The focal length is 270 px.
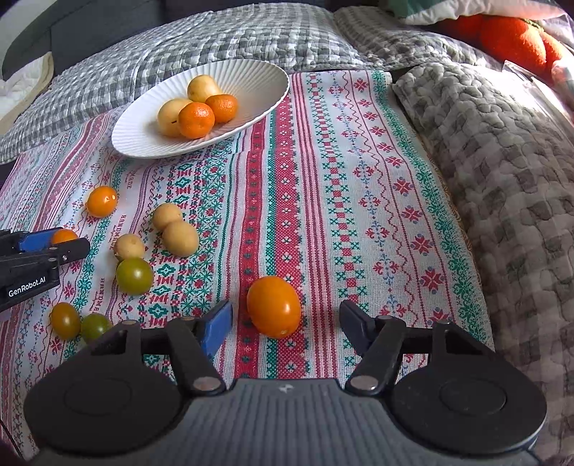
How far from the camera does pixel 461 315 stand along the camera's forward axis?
0.144 meters

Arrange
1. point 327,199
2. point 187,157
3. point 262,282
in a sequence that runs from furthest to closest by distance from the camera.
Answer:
1. point 187,157
2. point 327,199
3. point 262,282

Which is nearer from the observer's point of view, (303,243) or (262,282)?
(262,282)

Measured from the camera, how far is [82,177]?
0.258 meters

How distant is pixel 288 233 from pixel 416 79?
0.246 m

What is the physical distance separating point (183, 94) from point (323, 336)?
13.15 inches

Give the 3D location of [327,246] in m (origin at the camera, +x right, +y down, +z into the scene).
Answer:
(0.029, 0.002, 0.182)

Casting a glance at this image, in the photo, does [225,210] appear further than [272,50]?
No

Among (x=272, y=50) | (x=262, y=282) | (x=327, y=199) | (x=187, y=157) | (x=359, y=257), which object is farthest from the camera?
(x=272, y=50)

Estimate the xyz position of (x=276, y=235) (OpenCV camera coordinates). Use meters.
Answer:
(-0.006, -0.006, 0.192)

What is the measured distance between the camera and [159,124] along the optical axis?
24.9 cm

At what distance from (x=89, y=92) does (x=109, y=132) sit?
0.153 meters

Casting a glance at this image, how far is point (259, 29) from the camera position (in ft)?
1.110

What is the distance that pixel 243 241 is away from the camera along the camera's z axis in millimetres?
192

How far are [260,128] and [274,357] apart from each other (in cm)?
21.9

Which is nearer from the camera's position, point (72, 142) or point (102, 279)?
point (102, 279)

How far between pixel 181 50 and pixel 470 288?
0.494m

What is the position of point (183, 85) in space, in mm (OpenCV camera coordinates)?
(-139, -217, 301)

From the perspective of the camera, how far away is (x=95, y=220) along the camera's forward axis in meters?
0.231

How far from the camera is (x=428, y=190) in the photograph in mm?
197

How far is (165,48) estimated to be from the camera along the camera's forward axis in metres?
0.347

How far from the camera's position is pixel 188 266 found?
0.624 feet

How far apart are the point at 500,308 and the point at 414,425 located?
168mm
